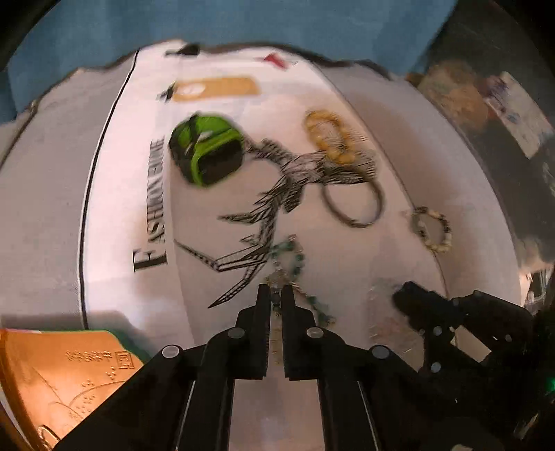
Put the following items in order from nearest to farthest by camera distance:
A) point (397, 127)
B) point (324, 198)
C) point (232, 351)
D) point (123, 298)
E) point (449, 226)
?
point (232, 351), point (123, 298), point (324, 198), point (449, 226), point (397, 127)

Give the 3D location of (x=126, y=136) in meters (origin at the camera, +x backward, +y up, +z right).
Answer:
(-0.164, 0.102, -0.154)

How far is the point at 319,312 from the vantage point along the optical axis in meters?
0.138

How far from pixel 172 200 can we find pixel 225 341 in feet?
0.386

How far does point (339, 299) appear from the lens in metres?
0.144

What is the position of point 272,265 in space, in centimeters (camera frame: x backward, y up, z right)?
(-14.5, -2.0, -0.2)

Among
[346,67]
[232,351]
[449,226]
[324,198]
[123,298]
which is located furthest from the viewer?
[346,67]

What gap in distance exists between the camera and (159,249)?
0.133m

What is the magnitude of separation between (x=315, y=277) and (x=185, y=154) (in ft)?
0.416

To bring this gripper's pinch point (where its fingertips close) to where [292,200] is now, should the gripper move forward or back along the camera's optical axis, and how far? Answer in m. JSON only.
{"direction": "forward", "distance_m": 0.037}

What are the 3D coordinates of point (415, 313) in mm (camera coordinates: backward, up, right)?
(-126, -58, 103)

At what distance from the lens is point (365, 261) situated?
159 mm

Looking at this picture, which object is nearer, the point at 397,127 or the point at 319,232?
the point at 319,232

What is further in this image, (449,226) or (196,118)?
(449,226)

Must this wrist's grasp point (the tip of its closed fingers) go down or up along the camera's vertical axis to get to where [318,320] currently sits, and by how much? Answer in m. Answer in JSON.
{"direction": "down", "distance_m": 0.023}

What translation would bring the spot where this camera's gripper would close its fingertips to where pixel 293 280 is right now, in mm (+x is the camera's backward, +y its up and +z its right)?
(-13, 4, 12)

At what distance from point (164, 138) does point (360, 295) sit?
8.67 inches

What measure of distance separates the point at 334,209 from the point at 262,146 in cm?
8.6

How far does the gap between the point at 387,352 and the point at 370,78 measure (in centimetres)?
48.7

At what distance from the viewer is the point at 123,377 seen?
86mm

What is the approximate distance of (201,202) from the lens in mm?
152

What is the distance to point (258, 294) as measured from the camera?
10.9 centimetres

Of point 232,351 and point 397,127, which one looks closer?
point 232,351

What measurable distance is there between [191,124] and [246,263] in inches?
4.73

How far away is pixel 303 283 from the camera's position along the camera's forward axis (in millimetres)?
144

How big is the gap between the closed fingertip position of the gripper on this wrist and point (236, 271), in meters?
0.029

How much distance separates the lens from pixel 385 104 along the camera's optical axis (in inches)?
11.20
